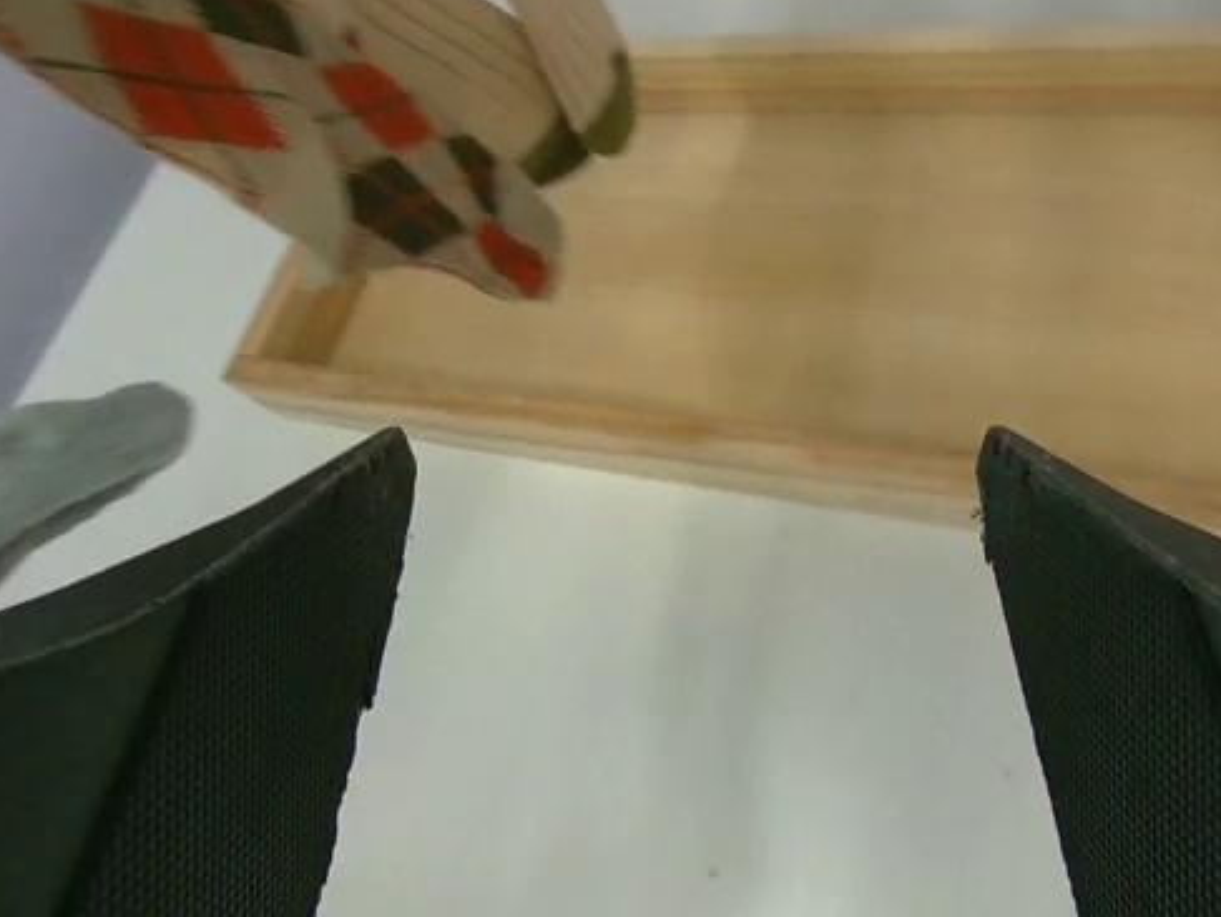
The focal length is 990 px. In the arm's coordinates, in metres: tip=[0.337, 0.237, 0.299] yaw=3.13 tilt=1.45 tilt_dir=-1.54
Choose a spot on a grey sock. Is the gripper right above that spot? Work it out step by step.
Grey sock: pixel (18, 478)
Spot straight below the gripper: (934, 752)
Gap right in the image ≈ -0.154 m
Gap up in the image ≈ 0.021 m
Image right, in the arm's axes = (cos(yaw), sin(yaw)) = (cos(3.13), sin(3.13)) = (-1.000, 0.012)
Image up, in the arm's axes = (-sin(yaw), cos(yaw)) = (-0.012, -1.000)
Move = gap right × image right + gap up × image up = -0.154 × (-1.000, 0.012) + 0.021 × (-0.012, -1.000) = (0.154, -0.023) m
Goal = tip + move = (0.337, 0.237) + (0.154, -0.023) = (0.491, 0.214) m
Distance to move = √(0.154² + (-0.023)²) = 0.156 m
Lined up (within 0.02 m)? 0.156 ≥ 0.02, so no
